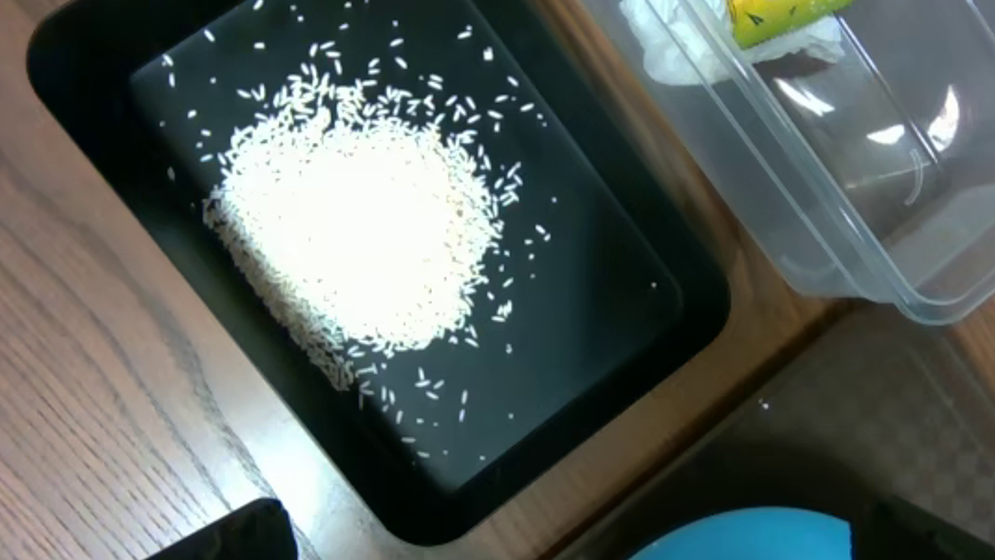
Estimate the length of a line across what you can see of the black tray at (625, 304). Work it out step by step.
Real span ~ 20.7 cm
Edge pixels: (214, 312), (554, 40)
Apparent span = sqrt((554 - 214)**2 + (312 - 40)**2) = 435 px
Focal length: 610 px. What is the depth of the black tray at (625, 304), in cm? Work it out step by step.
Distance = focal length * real span / apparent span = 610 * 20.7 / 435 = 29.0 cm
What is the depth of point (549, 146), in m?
0.304
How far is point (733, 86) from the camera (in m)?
0.232
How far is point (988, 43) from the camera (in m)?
0.269
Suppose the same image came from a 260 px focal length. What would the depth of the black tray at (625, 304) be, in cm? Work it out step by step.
Distance = focal length * real span / apparent span = 260 * 20.7 / 435 = 12.4 cm
